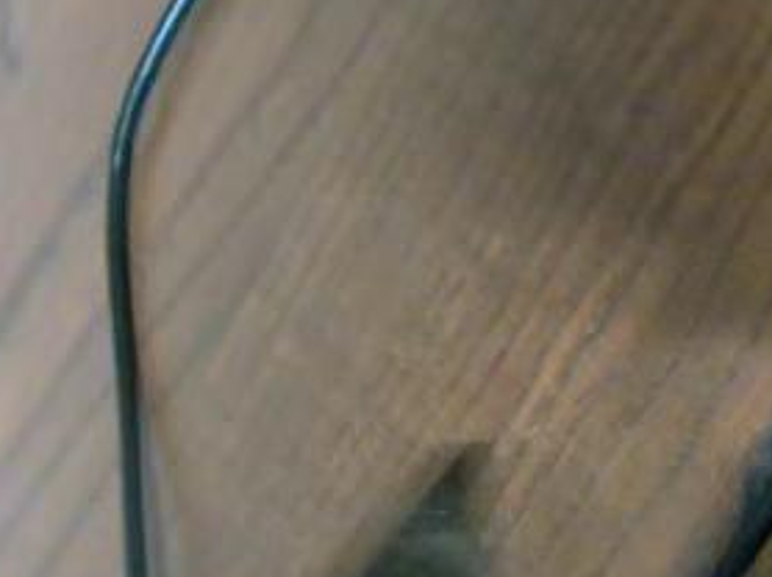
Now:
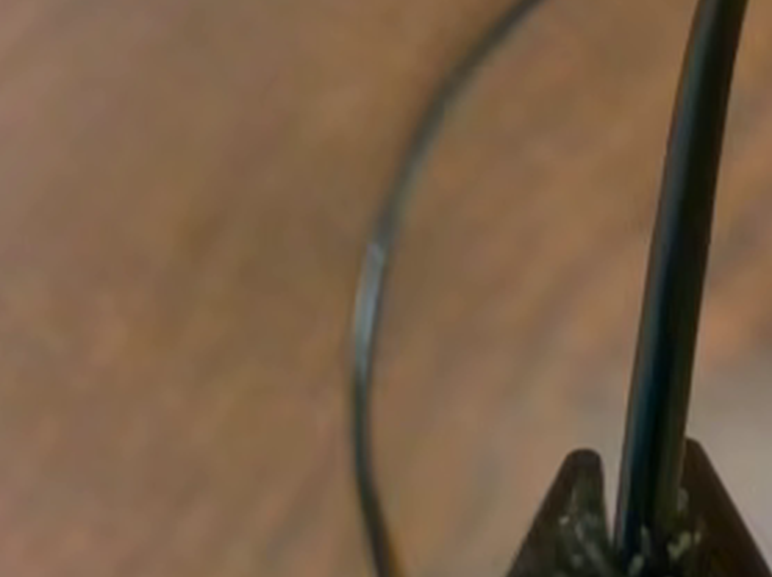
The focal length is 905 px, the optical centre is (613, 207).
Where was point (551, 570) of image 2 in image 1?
on the gripper
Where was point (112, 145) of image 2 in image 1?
out of view
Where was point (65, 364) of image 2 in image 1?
out of view
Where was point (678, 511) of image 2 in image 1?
on the gripper
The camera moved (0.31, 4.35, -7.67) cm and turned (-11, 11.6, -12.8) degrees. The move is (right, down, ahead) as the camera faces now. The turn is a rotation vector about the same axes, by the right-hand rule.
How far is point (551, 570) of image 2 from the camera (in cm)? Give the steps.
In image 1: it moves with the camera, so can't triangulate
Depth by eye: about 6.7 cm
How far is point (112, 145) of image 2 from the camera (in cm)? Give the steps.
In image 1: out of view, so can't triangulate
Depth by eye: about 26.7 cm
